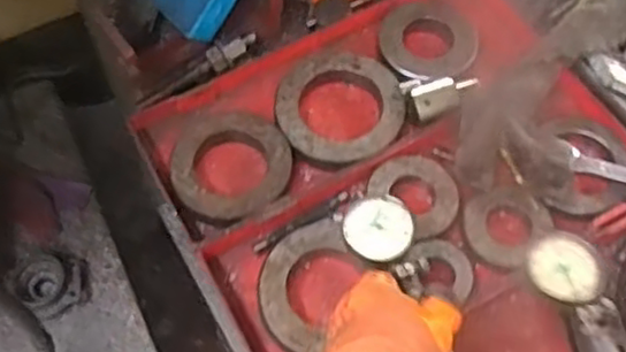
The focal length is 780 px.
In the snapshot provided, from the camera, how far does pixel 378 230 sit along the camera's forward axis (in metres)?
0.602

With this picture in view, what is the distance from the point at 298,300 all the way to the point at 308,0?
332 millimetres

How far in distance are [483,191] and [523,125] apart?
0.232 ft

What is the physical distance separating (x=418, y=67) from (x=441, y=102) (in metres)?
0.052

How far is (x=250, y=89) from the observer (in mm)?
767

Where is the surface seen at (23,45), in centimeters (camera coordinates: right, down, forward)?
(-52.3, -23.6, 137.2)

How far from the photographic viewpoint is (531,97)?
0.720 m

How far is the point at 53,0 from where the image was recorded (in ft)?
4.393

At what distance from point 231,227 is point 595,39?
1.250 ft

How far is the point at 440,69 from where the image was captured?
29.64 inches

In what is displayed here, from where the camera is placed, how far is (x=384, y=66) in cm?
75.4

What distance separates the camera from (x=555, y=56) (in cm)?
71.0

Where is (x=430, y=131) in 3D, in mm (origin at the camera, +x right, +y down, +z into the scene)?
(109, -42, 729)

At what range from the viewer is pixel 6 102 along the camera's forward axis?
1.404 m

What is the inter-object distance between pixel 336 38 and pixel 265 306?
29.1 cm

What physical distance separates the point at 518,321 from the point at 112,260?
80.1 centimetres

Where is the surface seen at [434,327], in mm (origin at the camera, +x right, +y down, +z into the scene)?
(77, 96, 515)

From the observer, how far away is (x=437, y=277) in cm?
65.9
